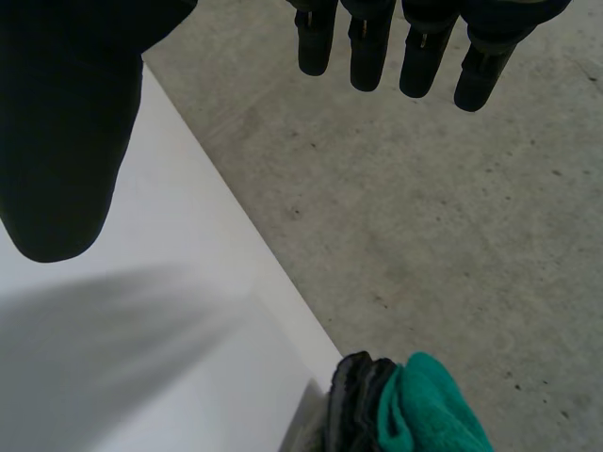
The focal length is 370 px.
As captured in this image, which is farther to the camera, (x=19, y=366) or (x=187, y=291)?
(x=187, y=291)

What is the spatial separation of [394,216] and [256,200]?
0.241 meters

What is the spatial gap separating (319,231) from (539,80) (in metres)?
0.416

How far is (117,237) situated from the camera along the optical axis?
0.977ft

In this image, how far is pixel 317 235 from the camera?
64.4 centimetres

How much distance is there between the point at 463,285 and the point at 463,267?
29 mm

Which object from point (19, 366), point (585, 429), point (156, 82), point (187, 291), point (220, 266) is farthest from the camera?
point (156, 82)

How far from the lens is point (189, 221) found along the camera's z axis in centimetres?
43.5

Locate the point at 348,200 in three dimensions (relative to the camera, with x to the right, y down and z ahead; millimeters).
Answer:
(85, -39, 632)

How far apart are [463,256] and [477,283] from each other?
0.159 ft

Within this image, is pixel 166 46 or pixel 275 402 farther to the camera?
pixel 166 46

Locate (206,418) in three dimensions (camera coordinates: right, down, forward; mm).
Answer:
(-64, 138, 259)

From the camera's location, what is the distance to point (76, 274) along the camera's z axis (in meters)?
0.239

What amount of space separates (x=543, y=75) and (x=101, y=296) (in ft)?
2.170

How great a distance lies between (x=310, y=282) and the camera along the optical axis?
64.8 cm

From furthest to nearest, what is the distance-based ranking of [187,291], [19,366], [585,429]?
[585,429] > [187,291] > [19,366]

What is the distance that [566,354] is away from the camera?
563 mm

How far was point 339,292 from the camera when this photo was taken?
63.7cm

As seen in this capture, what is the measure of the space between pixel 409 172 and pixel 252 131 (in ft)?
0.931

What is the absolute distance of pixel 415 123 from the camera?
0.607 metres

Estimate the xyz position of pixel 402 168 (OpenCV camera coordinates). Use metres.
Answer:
(0.172, -0.091, 0.612)

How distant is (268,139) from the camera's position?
661mm
